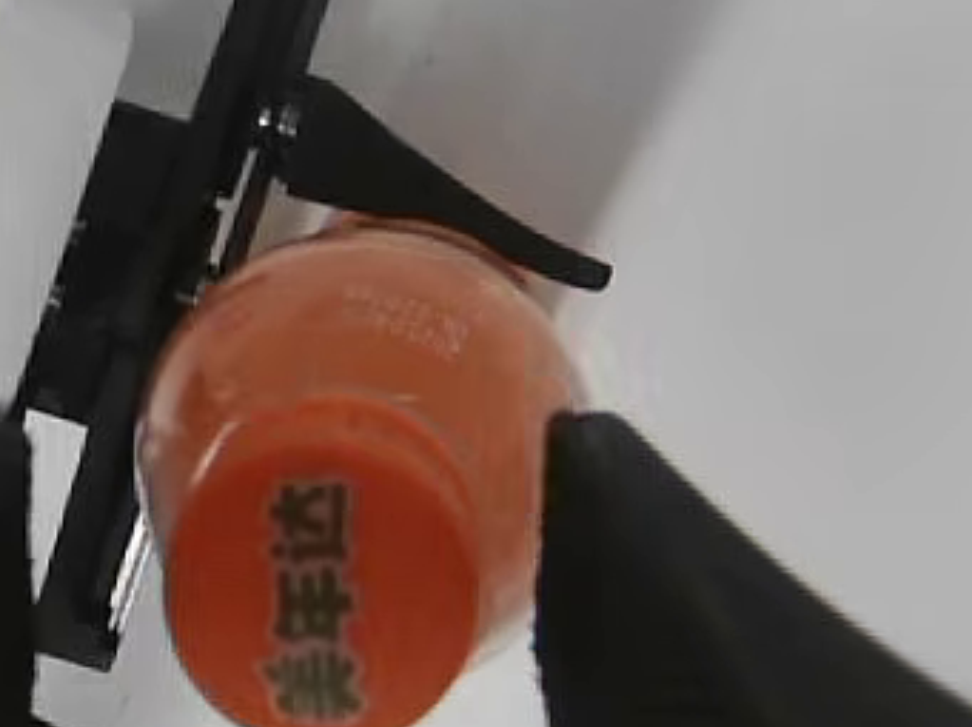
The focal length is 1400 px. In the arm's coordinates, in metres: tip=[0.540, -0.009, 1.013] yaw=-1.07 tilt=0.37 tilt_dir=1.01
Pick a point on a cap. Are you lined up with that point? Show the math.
Cap: pixel (317, 580)
Spot straight below the gripper: (289, 526)
Gap right in the image: about 0.002 m
Gap up in the image: about -0.005 m
Image right, in the arm's axes = (cos(yaw), sin(yaw)) = (cos(-1.07), sin(-1.07)) = (0.480, -0.877)
Image up, in the arm's axes = (-sin(yaw), cos(yaw)) = (0.877, 0.480)
Move = gap right * image right + gap up * image up = 0.002 * (0.480, -0.877) + (-0.005) * (0.877, 0.480) = (-0.003, -0.004) m
New position = tip + move = (0.540, -0.009) + (-0.003, -0.004) = (0.537, -0.013) m
Length of the move = sqrt((-0.003)^2 + (-0.004)^2) = 0.005 m
Lined up (within 0.02 m)? 0.005 < 0.02, so yes
